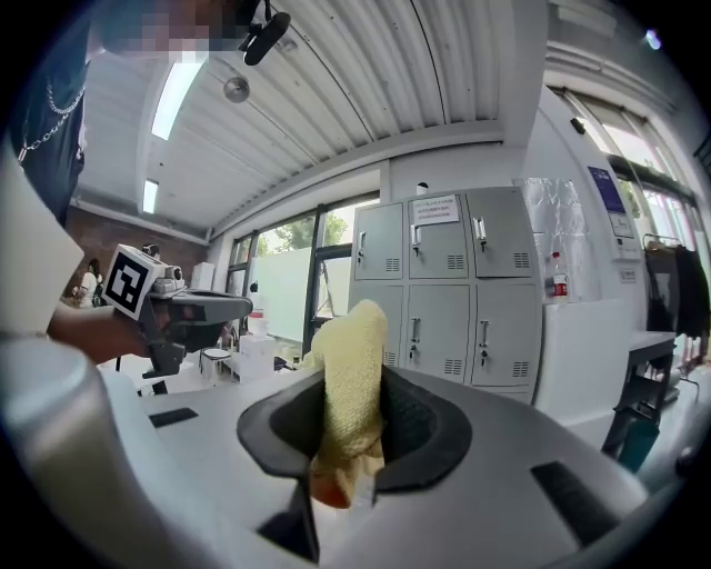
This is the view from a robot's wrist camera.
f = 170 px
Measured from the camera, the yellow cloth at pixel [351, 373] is 8 centimeters away.
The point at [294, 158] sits 173 centimeters from the camera.
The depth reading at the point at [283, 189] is 208 centimeters.
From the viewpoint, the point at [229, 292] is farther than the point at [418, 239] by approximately 254 centimeters.
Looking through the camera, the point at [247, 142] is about 138 centimeters away.
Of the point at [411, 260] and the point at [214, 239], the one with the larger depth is the point at [214, 239].
